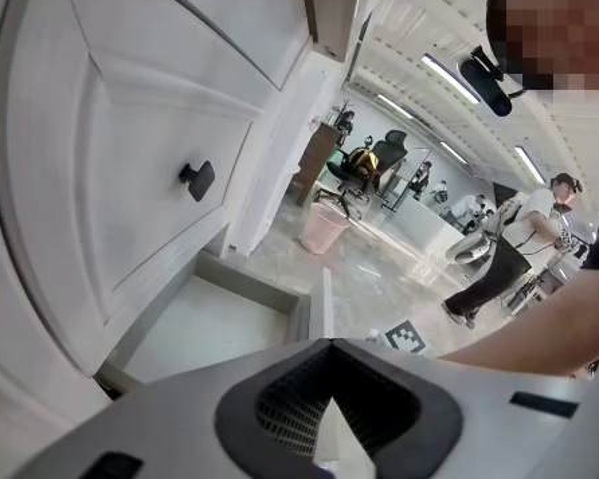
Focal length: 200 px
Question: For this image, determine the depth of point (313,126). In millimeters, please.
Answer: Approximately 816 mm.

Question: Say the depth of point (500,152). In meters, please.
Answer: Approximately 3.291 m.

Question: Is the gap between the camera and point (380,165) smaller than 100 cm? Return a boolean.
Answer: False

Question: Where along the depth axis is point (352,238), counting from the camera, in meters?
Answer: Approximately 1.920 m.

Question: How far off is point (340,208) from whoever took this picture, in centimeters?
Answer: Approximately 244.9 cm.

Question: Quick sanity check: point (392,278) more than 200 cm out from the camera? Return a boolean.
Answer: False

